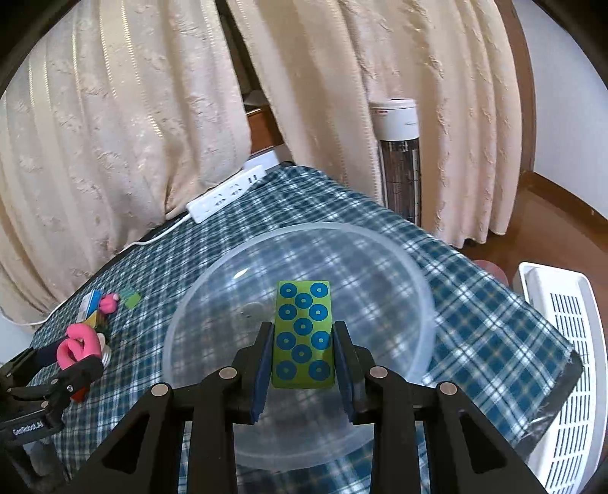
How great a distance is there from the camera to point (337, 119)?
43.4 cm

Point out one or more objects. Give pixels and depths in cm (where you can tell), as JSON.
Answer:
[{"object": "green block", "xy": [303, 334], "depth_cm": 11.5}, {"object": "clear plastic bowl", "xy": [403, 262]}]

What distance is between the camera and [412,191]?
1.950ft

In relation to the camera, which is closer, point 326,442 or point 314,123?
point 326,442

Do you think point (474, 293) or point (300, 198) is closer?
point (474, 293)

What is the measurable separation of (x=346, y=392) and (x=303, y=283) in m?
0.069

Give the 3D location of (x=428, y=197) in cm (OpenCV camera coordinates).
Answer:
(45.1, -25.7, 75.3)

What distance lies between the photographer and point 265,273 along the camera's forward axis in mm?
263

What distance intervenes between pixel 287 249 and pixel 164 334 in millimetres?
183

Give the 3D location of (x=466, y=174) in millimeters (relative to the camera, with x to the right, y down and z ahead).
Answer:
(688, -396, 771)

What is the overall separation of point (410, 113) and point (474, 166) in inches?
24.02

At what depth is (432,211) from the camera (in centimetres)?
77.3

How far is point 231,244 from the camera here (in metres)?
0.332

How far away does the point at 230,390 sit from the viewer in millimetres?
70

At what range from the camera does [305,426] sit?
133mm

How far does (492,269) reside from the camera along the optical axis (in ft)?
3.086

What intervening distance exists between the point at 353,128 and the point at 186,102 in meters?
0.341

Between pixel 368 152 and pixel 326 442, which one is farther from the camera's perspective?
pixel 368 152
